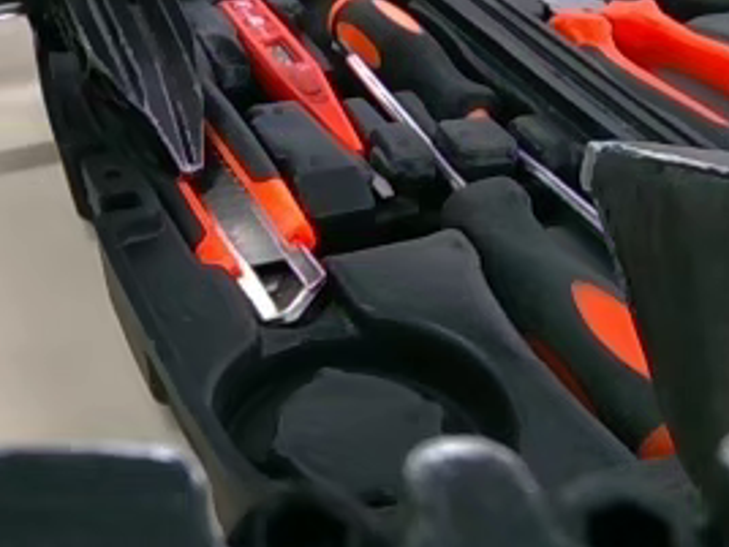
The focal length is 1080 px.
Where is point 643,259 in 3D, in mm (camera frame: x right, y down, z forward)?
(24, -2, 100)

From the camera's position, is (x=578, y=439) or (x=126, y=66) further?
(x=126, y=66)

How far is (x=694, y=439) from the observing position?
9.3 cm

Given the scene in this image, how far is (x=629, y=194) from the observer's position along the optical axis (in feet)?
0.333

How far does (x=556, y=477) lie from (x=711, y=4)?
23.9 cm

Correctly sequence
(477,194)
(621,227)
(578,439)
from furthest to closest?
(477,194) → (578,439) → (621,227)

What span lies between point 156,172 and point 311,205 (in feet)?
0.135

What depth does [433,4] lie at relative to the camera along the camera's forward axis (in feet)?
1.240

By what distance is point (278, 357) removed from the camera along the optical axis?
0.239 metres

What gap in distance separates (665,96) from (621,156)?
23.2cm

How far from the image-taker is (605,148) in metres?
0.107

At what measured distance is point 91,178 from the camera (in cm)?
26.6

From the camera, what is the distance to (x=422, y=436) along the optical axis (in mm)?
226

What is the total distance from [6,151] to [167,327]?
0.408 feet

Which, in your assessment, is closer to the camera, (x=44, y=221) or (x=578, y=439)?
(x=578, y=439)

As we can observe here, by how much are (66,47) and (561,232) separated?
0.483 ft

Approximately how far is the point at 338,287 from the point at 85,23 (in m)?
0.102

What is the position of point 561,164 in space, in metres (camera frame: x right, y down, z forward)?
(0.054, -0.031, 0.307)

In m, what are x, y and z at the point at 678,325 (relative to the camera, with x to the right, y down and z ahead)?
(0.026, 0.004, 0.095)

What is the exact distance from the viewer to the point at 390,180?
293mm

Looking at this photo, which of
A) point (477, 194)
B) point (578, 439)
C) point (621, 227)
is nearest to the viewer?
point (621, 227)

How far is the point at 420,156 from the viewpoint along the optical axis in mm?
296

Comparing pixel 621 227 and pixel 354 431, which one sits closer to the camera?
pixel 621 227
